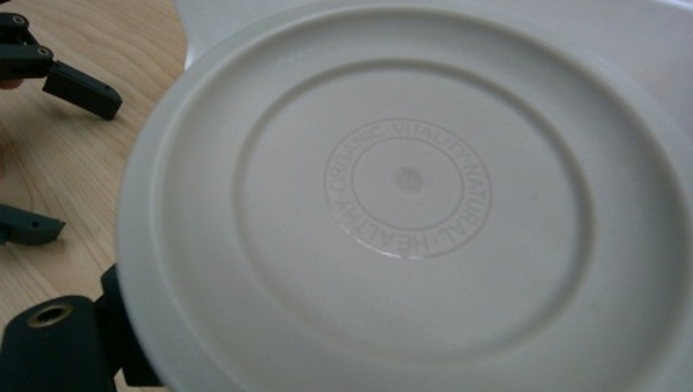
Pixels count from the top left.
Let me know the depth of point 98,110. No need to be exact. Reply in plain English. Seen from the camera, point 98,110 lies at a depth of 24 cm.
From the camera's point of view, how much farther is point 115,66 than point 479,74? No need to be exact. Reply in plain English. In this image, point 115,66 is behind point 479,74 by roughly 17 cm.
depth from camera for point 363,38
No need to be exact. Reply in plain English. The camera sees point 363,38 at a depth of 12 cm.
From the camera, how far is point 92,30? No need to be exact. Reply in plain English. Point 92,30 sits 32 cm from the camera.
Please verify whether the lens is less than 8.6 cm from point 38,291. No.
